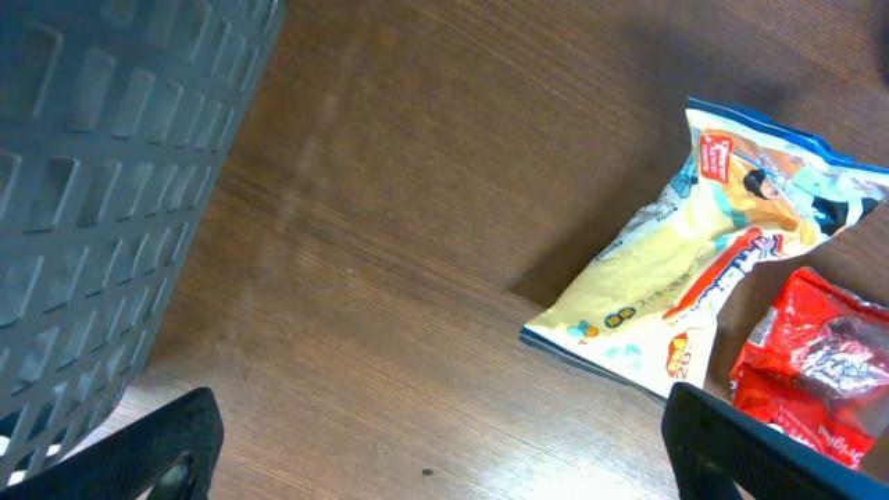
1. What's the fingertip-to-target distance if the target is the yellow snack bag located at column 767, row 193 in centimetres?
22.9 centimetres.
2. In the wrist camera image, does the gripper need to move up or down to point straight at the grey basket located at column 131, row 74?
Up.
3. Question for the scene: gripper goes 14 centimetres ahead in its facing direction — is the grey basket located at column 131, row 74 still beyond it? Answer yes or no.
No.
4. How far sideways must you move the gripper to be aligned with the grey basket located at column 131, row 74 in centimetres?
11.0 centimetres to the left.
